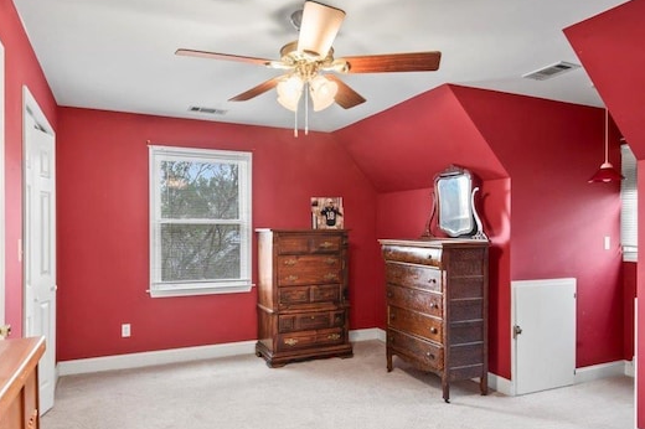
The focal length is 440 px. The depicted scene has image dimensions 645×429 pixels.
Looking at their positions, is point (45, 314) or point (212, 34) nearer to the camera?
point (212, 34)

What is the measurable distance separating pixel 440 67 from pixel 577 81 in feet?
3.54

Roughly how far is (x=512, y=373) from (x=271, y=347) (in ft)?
7.08

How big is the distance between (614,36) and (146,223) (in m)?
3.89

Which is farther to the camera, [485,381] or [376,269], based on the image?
[376,269]

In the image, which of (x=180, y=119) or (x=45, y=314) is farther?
(x=180, y=119)

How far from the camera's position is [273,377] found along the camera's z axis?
155 inches

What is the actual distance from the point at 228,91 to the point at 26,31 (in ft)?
4.85

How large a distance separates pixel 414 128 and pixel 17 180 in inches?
123

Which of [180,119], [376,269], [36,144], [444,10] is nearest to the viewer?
[444,10]

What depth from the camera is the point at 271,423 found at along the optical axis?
3.01 meters

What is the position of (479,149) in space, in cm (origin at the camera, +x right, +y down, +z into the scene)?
(129, -54, 375)

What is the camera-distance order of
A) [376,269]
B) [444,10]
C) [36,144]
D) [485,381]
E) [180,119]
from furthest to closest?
[376,269]
[180,119]
[485,381]
[36,144]
[444,10]

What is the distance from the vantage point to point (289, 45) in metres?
2.31

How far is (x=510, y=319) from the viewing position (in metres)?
3.74

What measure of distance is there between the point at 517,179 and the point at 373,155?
5.26 ft

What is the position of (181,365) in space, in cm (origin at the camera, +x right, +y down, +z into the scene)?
(-140, 149, 424)

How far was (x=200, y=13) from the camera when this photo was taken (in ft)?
7.45

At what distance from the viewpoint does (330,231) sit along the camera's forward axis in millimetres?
4558

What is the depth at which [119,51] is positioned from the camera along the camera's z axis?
8.90 feet

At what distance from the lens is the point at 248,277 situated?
15.5ft

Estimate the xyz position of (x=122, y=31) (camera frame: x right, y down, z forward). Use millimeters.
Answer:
(-1133, -1032, 2443)

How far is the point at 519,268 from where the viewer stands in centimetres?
378
